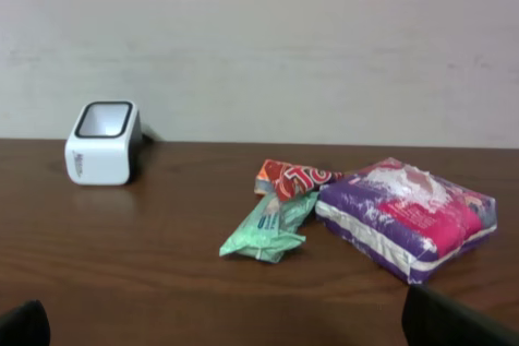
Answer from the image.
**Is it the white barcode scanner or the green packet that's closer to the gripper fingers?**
Of the green packet and the white barcode scanner, the fingertips are closer to the green packet.

